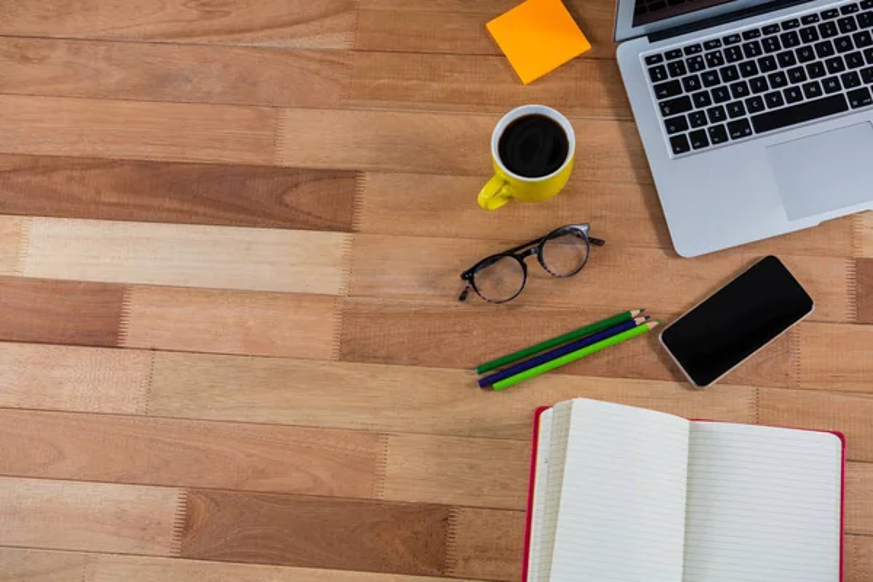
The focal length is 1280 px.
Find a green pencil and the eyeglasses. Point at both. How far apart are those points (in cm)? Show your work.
Green pencil: pixel (575, 355), depth ≈ 120.9 cm
Eyeglasses: pixel (514, 266), depth ≈ 123.8 cm
Offset in the image plane ≈ 10.1 cm
Depth offset = 123.8 - 120.9 = 2.9 cm
Total distance = √(offset in the image plane² + depth offset²) = √(10.1² + 2.9²) = 10.5 cm
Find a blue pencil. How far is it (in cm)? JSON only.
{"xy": [559, 352], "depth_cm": 121.2}
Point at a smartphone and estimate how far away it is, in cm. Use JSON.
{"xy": [736, 322], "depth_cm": 120.6}
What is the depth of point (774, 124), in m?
1.202
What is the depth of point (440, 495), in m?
1.216
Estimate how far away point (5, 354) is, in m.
1.270
